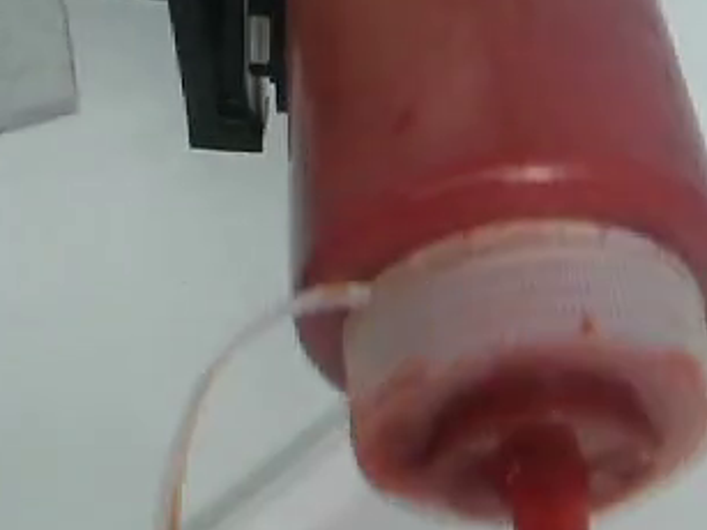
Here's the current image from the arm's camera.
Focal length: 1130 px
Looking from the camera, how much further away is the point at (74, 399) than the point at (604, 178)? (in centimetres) 24.3
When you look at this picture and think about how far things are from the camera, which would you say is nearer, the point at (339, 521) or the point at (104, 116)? point at (339, 521)
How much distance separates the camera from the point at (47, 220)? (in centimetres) 40.0
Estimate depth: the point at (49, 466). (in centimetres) 34.6
